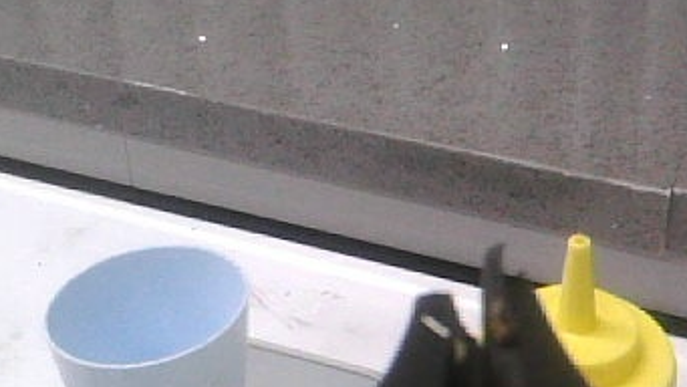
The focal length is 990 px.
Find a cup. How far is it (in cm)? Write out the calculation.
Location: (154, 369)
Endpoints: (61, 377), (244, 377)
Size in pixels = 244 - 61 = 183 px
Real size: about 6.7 cm
Depth = focal length * real size / size in pixels = 990 * 6.7 / 183 = 36.2 cm
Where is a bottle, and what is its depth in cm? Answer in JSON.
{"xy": [621, 351], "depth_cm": 28.6}
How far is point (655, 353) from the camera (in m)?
0.298
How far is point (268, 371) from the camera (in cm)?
47.0
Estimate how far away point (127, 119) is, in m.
0.646
